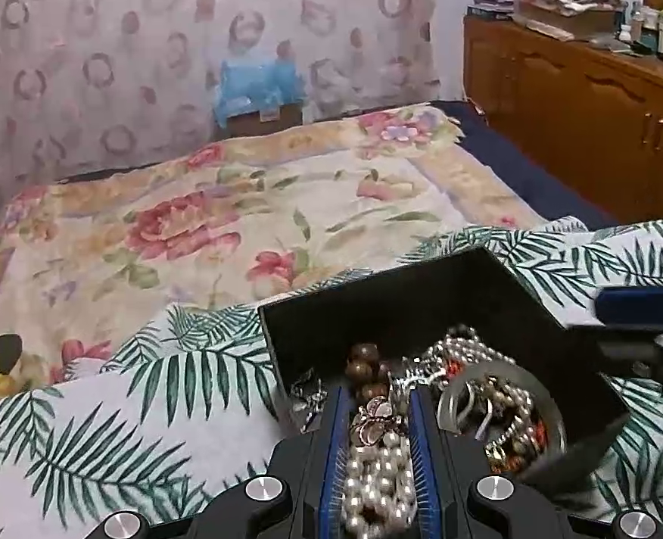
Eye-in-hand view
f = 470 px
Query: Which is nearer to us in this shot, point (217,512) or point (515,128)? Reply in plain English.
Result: Between point (515,128) and point (217,512), the nearer to the camera turns out to be point (217,512).
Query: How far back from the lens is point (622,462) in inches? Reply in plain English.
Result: Looking through the camera, point (622,462) is about 7.5 in away.
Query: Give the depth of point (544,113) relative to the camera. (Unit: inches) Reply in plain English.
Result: The image puts point (544,113) at a depth of 63.2 in.
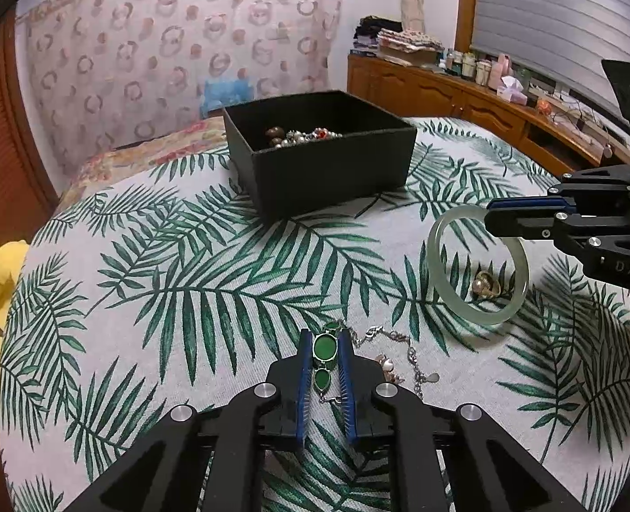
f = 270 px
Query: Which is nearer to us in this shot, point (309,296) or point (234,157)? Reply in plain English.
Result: Between point (234,157) and point (309,296), the nearer to the camera turns out to be point (309,296).
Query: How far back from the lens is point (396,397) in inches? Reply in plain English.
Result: Looking through the camera, point (396,397) is about 2.8 in away.
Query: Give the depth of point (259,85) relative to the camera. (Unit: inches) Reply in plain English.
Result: The image puts point (259,85) at a depth of 67.5 in.
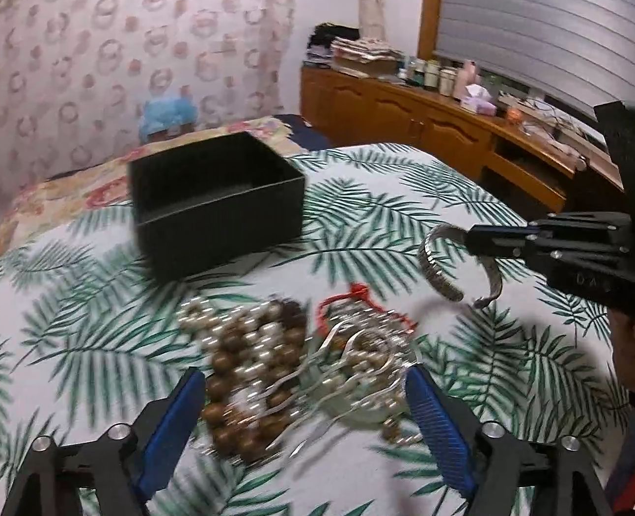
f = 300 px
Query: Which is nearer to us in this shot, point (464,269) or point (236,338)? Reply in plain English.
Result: Between point (236,338) and point (464,269), the nearer to the camera turns out to be point (236,338).
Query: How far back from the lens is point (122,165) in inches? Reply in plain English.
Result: Looking through the camera, point (122,165) is about 41.1 in away.
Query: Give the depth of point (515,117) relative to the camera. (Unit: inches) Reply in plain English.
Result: The image puts point (515,117) at a depth of 43.3 in.
